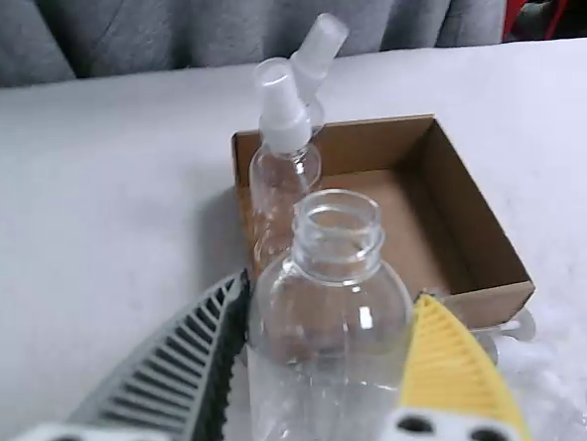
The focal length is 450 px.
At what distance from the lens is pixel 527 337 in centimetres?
27.7

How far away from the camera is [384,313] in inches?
4.41

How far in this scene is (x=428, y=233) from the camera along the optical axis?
33.9 cm

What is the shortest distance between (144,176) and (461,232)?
25.1 cm

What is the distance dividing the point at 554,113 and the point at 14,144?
1.688 ft

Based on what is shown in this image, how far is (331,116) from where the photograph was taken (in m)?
0.439

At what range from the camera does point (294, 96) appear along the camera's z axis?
21.6 cm

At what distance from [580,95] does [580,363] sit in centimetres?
33.8

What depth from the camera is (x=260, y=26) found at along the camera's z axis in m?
0.424

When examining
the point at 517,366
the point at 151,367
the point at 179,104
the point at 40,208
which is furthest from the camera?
the point at 179,104

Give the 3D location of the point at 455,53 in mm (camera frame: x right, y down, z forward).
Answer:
(192, -199, 536)

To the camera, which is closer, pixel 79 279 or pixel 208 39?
pixel 79 279

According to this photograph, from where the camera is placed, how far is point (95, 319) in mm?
280

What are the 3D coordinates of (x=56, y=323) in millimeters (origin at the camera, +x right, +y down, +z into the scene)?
(-147, 64, 277)

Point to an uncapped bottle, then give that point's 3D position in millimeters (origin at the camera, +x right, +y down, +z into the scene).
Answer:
(331, 305), at (9, 21, 110)

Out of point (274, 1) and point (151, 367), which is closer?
point (151, 367)

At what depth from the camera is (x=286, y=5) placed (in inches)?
16.21

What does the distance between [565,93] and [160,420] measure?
54.7cm
